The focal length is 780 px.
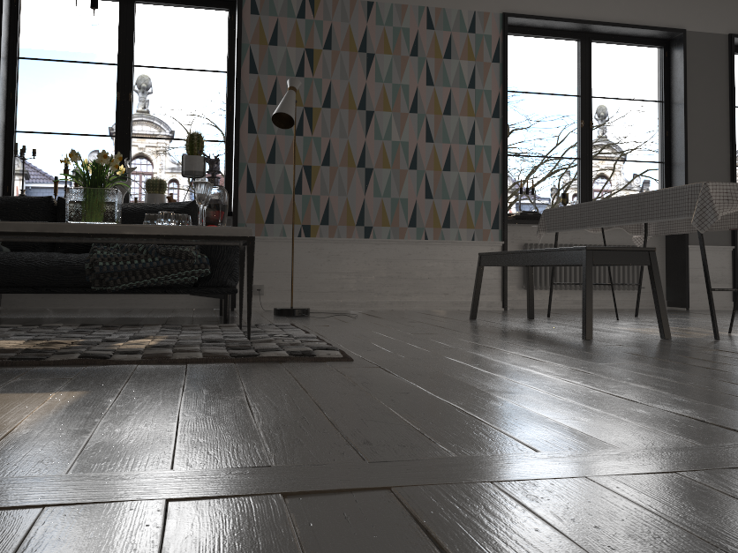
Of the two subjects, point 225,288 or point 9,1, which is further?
point 9,1

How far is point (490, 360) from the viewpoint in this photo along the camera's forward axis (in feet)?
9.45

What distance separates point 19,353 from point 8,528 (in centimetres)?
199

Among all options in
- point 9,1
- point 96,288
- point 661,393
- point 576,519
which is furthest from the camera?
point 9,1

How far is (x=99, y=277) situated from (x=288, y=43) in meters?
2.89

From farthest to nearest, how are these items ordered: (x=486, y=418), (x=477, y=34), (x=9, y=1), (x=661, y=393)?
(x=477, y=34), (x=9, y=1), (x=661, y=393), (x=486, y=418)

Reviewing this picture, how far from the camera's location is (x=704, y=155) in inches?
284

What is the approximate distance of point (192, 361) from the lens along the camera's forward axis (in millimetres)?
2698

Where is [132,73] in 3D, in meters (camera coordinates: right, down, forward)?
(-1.92, -1.65, 6.31)

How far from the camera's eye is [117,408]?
1816 mm

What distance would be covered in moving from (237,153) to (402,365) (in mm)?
4014

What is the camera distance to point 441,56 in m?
6.65

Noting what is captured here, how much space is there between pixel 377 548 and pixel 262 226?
18.2 feet

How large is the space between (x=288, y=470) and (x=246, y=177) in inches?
206

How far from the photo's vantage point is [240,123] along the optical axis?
630 centimetres

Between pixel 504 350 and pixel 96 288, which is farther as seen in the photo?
pixel 96 288

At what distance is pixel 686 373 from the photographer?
2.53m

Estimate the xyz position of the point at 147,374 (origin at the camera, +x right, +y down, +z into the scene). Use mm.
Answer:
(-670, 295, 2405)

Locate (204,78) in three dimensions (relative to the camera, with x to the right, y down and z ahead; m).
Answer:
(-7.76, -9.35, 36.43)

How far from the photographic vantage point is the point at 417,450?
1.42 meters

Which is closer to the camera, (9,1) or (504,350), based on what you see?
(504,350)

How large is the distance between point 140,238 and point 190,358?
0.80m

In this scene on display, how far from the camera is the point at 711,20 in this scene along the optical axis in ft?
23.7
